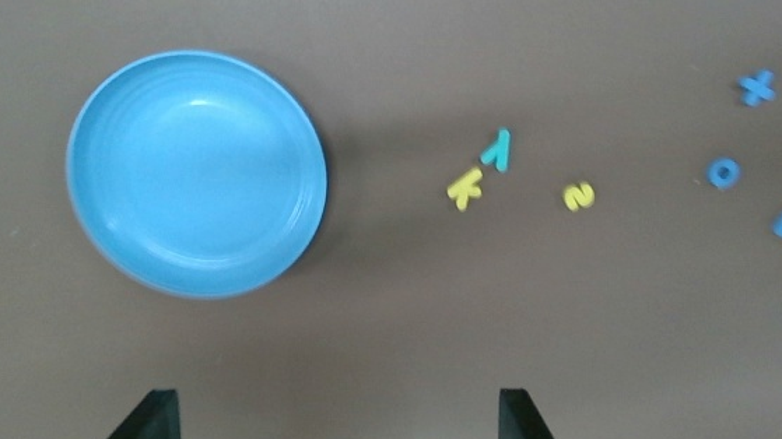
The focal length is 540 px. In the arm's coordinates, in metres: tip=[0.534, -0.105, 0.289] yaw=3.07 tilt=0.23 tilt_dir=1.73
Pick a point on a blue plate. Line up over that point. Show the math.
Blue plate: pixel (197, 172)
Going straight down, the gripper lands at: (341, 160)
Error right in the image ~ -0.116 m
Error up in the image ~ -0.004 m
Image right, in the arm's axes = (cos(yaw), sin(yaw)) = (cos(3.07), sin(3.07)) = (-0.997, 0.072)
Image up, in the arm's axes = (-sin(yaw), cos(yaw)) = (-0.072, -0.997)
Move = error right * image right + error up * image up = -0.116 * (-0.997, 0.072) + (-0.004) * (-0.072, -0.997) = (0.116, -0.004) m
Target = tip + move = (0.534, -0.105) + (0.116, -0.004) = (0.650, -0.109) m
Length of the move = sqrt(0.116**2 + (-0.004)**2) = 0.116 m
Lined up before the move (within 0.02 m)? 0.116 >= 0.02, so no
